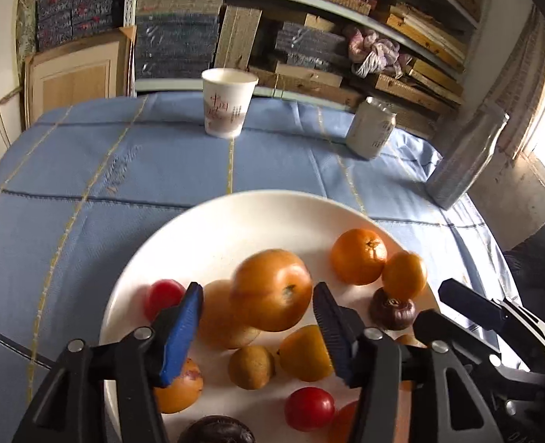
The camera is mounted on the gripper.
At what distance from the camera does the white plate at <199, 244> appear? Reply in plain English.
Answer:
The image puts the white plate at <199, 244> at a depth of 0.168 m.
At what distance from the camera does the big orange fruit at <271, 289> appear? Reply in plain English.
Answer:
The image puts the big orange fruit at <271, 289> at a depth of 0.104 m.
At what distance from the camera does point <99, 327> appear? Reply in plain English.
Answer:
The image puts point <99, 327> at a depth of 0.125 m.
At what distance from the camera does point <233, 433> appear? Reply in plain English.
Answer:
The image puts point <233, 433> at a depth of 0.087 m.
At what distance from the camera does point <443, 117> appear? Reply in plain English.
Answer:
The image puts point <443, 117> at a depth of 1.211 m.
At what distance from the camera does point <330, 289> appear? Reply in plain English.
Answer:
The image puts point <330, 289> at a depth of 0.186 m.
